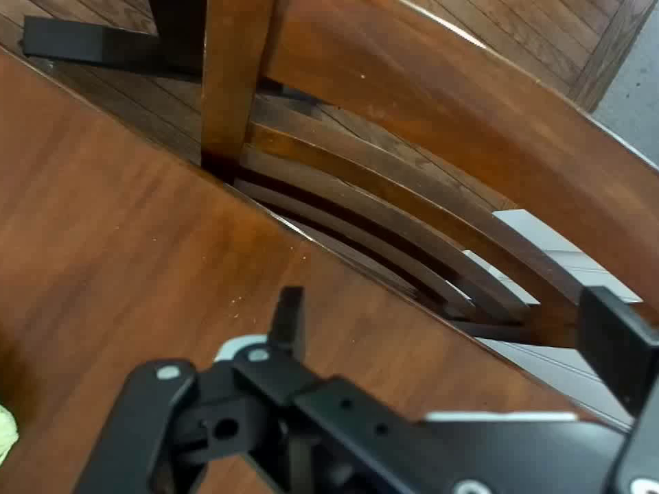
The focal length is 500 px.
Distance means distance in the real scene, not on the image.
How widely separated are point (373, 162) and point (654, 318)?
0.275 m

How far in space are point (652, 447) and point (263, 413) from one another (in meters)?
0.071

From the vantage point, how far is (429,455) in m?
0.076

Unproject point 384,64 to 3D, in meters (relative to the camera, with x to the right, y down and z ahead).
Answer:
(0.032, -0.105, 0.291)

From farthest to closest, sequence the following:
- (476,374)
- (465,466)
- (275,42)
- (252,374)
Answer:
(476,374)
(275,42)
(252,374)
(465,466)

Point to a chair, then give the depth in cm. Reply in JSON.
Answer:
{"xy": [487, 116], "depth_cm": 31.0}

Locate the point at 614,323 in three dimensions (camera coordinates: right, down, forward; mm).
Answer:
(78, 21, 136)

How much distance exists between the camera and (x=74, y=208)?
0.394 m

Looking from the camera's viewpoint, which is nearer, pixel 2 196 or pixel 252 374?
pixel 252 374

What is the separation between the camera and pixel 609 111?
150.4 cm

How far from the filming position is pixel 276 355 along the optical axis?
0.119m

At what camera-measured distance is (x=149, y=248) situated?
406 mm

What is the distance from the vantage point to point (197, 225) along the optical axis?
0.414m

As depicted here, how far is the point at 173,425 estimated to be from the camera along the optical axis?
0.312ft

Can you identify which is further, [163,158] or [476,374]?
[476,374]

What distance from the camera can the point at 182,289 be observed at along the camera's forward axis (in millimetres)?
413

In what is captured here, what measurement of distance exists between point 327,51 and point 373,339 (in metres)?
0.261

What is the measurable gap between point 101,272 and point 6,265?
65mm
